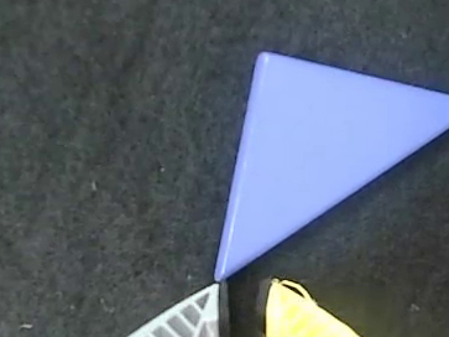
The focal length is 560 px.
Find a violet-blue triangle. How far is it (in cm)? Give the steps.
Location: (324, 151)
Edge pixels: (257, 58), (349, 194)
Size in the image = sqrt((349 - 257)^2 + (194 - 58)^2) = 164 px
True size ≈ 3.5 cm
Distance from the camera = focal length * true size / size in the image = 560 * 3.5 / 164 = 12.0 cm
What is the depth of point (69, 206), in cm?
12.2
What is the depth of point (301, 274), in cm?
12.8
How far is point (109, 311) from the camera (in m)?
0.125
